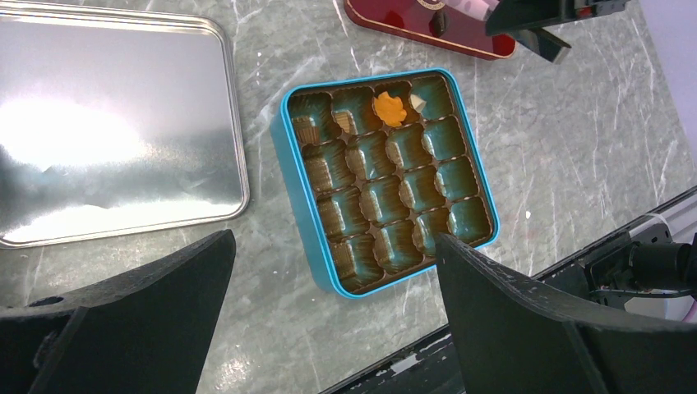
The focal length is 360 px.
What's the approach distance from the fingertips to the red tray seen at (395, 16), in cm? That'd be 34.2 cm.
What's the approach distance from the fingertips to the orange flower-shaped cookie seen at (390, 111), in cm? That'd be 20.9 cm.
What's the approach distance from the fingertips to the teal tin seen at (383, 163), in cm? That'd be 17.0 cm.
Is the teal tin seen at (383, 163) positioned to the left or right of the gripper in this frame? Right for the teal tin seen at (383, 163).
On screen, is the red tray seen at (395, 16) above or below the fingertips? In the picture, the red tray seen at (395, 16) is above the fingertips.
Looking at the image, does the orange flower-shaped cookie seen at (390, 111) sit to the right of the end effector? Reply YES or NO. YES.
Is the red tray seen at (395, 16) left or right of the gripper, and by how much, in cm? Approximately 5.9 cm to the right.
